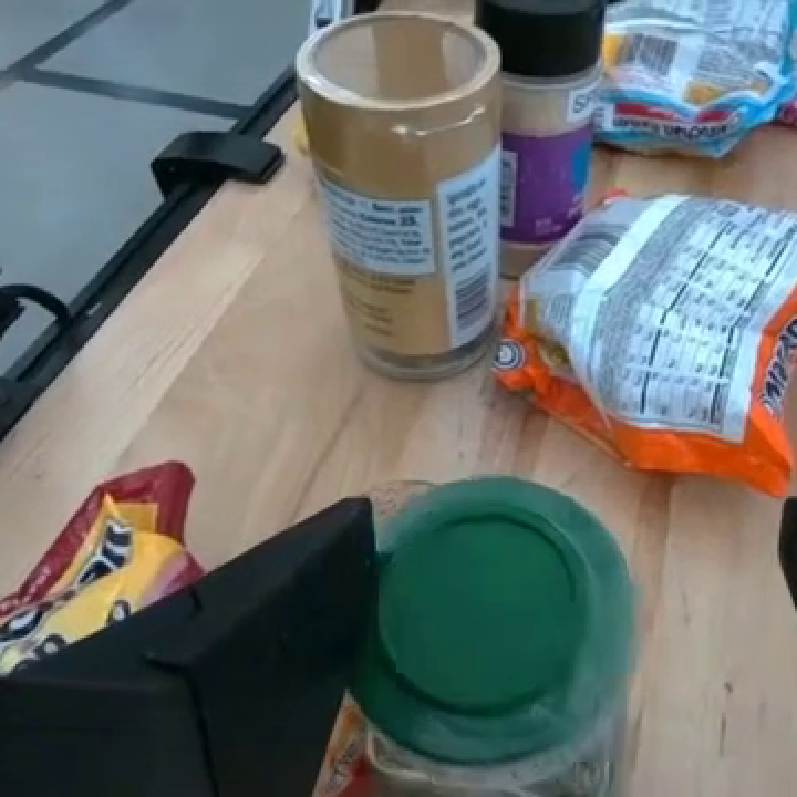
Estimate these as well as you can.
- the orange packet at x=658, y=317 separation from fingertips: 14.0 cm
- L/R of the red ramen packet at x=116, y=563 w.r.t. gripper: left
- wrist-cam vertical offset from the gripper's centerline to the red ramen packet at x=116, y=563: down 4.5 cm
